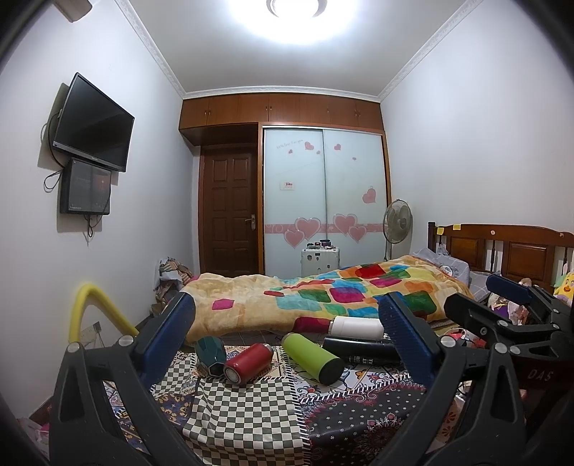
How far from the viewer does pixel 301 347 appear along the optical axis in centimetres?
44.3

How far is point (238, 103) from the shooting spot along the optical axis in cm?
232.3

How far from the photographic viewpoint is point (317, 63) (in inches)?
71.14

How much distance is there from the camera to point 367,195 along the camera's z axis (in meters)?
2.467

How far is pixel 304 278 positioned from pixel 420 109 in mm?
1910

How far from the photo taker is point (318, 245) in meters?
2.180

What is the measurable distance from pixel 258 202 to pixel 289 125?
97.9cm

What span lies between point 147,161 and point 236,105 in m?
1.302

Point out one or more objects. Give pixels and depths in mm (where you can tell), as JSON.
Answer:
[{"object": "red bottle", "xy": [248, 362], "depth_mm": 392}, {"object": "colourful blanket", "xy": [323, 297], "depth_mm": 975}, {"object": "white bottle", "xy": [354, 326], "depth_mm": 496}, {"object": "green bottle", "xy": [312, 358], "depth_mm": 395}, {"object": "yellow foam tube", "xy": [90, 290]}, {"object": "black flask", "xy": [358, 351], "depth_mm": 417}]

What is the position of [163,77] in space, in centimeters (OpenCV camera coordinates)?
(-130.3, -160.6, 160.8)

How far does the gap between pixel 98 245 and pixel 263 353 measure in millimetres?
1314

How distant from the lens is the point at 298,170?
2.434 m

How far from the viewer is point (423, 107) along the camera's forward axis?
154.9 centimetres

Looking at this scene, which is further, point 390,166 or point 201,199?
point 201,199

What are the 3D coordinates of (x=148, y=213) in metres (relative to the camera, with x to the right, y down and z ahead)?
(-1.279, -0.155, 1.737)

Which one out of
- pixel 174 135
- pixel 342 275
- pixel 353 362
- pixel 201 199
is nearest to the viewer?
pixel 353 362

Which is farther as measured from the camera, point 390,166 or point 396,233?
point 390,166

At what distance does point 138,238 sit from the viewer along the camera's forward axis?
1546 mm
